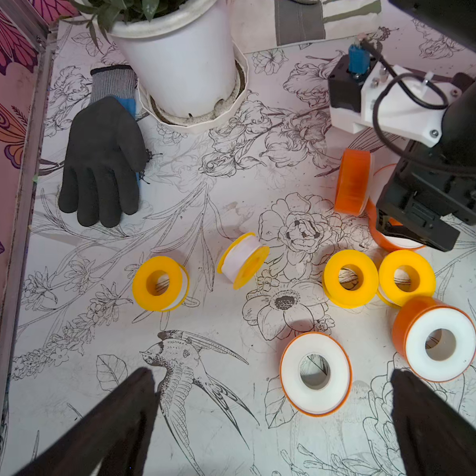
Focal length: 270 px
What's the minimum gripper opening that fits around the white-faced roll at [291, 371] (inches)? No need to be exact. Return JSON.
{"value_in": 3}

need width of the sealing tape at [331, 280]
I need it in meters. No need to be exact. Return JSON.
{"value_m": 0.06}

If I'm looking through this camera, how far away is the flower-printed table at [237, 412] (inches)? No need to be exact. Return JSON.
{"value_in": 11}

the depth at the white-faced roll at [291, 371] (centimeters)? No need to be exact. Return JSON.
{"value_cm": 27}

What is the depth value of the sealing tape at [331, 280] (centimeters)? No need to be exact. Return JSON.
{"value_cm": 29}

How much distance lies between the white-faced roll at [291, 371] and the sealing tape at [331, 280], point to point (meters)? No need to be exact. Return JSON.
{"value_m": 0.10}

